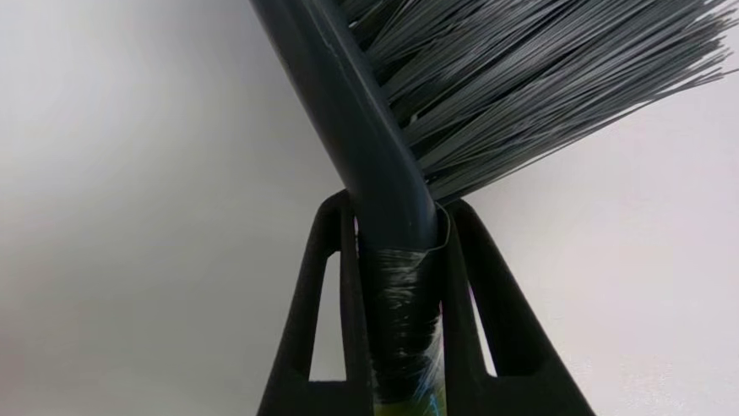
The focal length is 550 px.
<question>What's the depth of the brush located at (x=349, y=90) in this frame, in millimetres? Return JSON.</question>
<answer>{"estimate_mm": 119}</answer>
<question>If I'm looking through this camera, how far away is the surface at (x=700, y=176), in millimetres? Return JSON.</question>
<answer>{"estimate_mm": 200}</answer>
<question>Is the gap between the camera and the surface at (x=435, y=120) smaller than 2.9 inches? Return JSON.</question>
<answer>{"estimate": false}</answer>
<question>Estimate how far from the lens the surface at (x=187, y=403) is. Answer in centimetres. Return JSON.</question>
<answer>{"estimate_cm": 19.4}</answer>
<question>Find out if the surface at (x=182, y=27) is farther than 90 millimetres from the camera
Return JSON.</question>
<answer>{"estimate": true}</answer>
